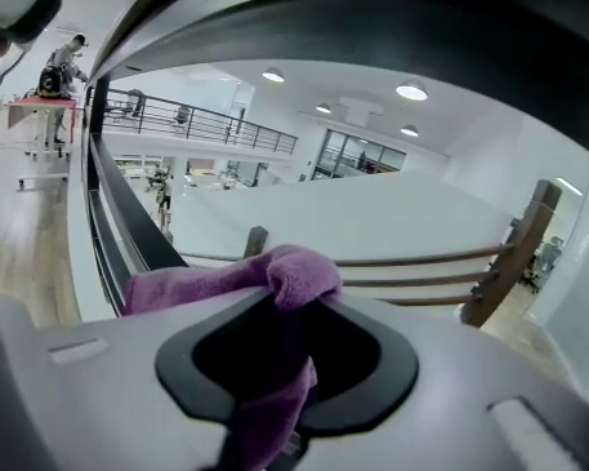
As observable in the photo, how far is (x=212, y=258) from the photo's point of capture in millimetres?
2591

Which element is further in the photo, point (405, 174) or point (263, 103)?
point (263, 103)

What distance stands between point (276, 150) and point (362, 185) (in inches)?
259.41

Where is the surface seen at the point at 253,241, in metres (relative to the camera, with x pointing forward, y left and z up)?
(1.997, 0.425, -0.073)

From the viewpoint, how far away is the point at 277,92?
5.70 m

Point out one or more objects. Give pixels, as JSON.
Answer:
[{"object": "cloth", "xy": [188, 283]}]

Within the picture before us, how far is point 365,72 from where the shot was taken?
3.69 m

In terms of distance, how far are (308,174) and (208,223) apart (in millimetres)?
6132

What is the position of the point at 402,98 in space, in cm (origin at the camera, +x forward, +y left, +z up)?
(411.9, -310.3, 366.2)

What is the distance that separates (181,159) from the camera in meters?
4.27

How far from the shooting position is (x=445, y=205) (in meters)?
1.14

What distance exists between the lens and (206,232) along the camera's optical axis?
2633 millimetres

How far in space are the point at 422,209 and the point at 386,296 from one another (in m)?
0.71

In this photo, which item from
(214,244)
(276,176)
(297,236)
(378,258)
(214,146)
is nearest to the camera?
(378,258)

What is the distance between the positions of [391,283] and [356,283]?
0.903ft

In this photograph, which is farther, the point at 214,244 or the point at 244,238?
the point at 214,244

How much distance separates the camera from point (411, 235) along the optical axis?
1302 mm

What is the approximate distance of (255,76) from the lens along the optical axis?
15.364 ft
